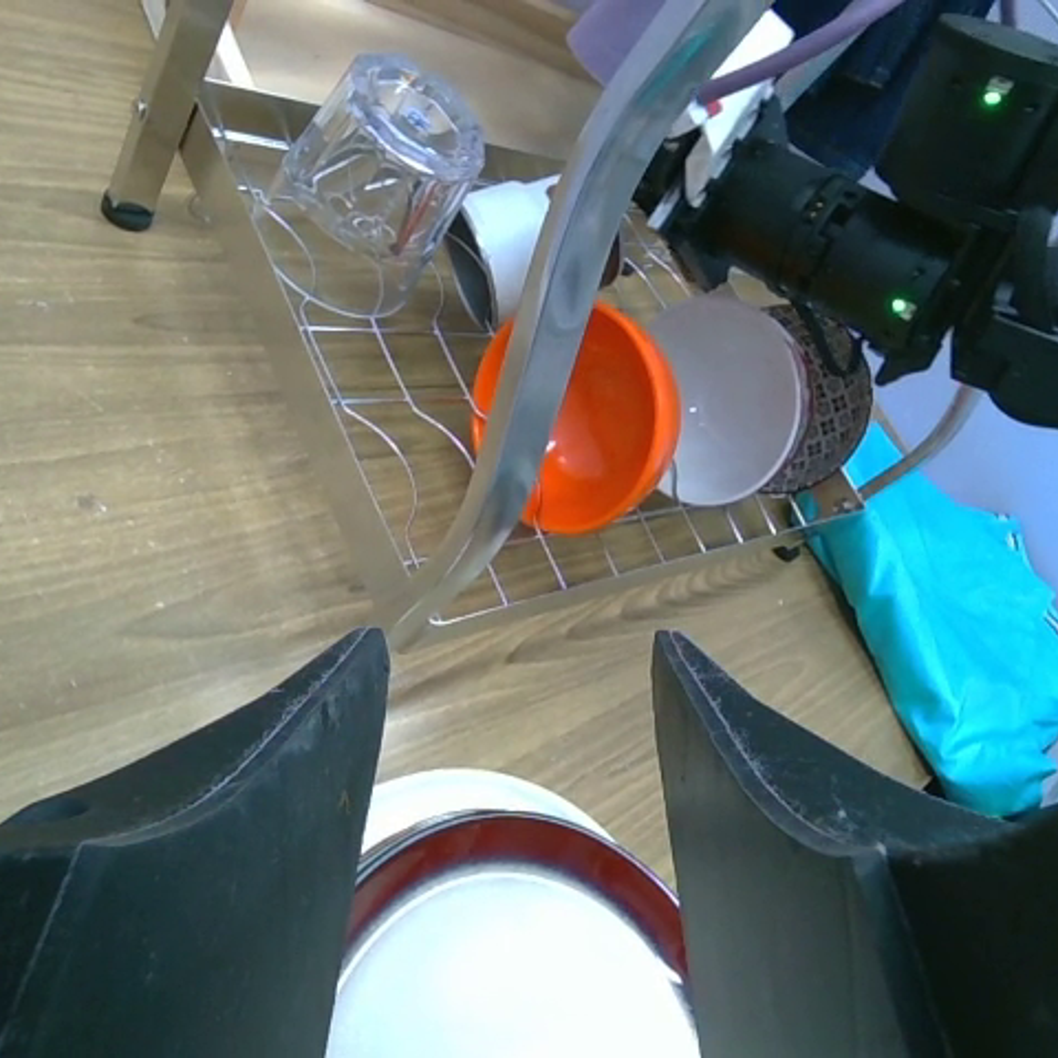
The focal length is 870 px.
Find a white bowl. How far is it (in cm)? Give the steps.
Position in the image: (732, 358)
Edges: (723, 289), (737, 498)
Apparent span = sqrt((737 - 723)^2 + (498 - 289)^2) = 209 px
Real span: about 11.1 cm
Distance = focal length * real span / apparent span = 870 * 11.1 / 209 = 46.2 cm
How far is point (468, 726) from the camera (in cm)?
40.3
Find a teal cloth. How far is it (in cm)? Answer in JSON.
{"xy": [986, 673], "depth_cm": 65.7}
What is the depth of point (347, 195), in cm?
35.8
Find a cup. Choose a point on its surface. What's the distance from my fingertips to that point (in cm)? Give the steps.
Where the fingertips would meet: at (517, 648), depth: about 14.9 cm
Cup: at (369, 188), depth: about 35.6 cm
Forward = object depth - fingertip depth = 35.6 - 14.9 = 20.7 cm
Right of the fingertips: about -7.0 cm
Down from the fingertips: about -16.4 cm
Straight-line distance = sqrt(forward^2 + right^2 + down^2) = sqrt(20.7^2 + (-7.0)^2 + (-16.4)^2) = 27.3 cm
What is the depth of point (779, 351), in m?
0.435
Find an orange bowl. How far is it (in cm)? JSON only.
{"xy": [616, 435], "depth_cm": 40.0}
